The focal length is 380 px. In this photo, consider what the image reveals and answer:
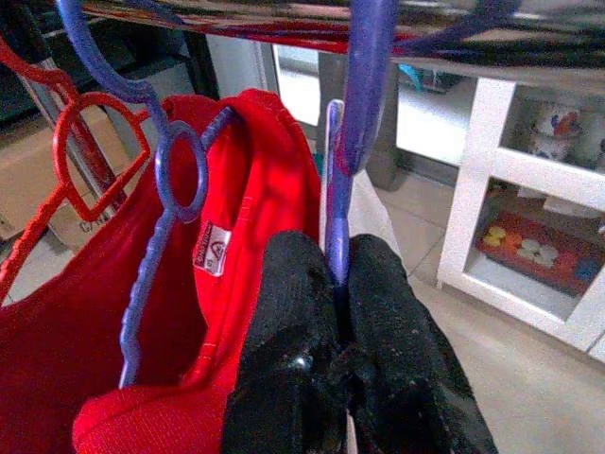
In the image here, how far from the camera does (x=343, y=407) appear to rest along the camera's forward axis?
6.1 centimetres

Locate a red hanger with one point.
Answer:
[70, 156]

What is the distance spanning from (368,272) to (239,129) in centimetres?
16.2

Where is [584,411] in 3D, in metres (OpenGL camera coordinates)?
(0.588, -0.396, -0.801)

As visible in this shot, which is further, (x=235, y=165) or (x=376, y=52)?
(x=235, y=165)

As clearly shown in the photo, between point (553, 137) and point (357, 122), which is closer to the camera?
point (357, 122)

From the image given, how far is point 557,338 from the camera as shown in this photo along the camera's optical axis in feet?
2.964

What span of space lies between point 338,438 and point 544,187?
2.477 ft

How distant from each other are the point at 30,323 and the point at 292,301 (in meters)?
0.167

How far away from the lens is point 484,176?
0.748 m

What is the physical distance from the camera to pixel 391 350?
0.061 metres

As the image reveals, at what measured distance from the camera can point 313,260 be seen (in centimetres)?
7.6

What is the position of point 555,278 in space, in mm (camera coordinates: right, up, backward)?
(576, -130, -871)

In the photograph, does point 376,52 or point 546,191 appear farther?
point 546,191

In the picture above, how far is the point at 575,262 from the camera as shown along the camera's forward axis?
0.822 meters

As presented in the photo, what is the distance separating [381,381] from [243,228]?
148mm

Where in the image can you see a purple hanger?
(352, 142)

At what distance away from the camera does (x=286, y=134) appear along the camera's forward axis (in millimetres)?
220

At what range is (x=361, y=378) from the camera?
2.34 inches
